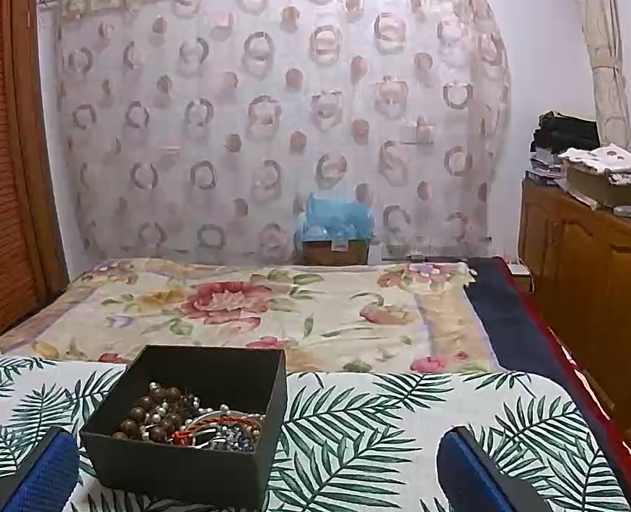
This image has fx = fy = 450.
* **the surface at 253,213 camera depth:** 7.3 feet
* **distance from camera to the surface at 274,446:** 1.0 feet
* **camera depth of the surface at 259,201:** 7.2 feet
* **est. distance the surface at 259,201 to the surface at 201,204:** 1.0 feet
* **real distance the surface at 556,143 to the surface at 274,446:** 6.6 feet
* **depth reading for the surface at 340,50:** 6.5 feet
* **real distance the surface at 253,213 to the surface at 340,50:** 3.0 feet
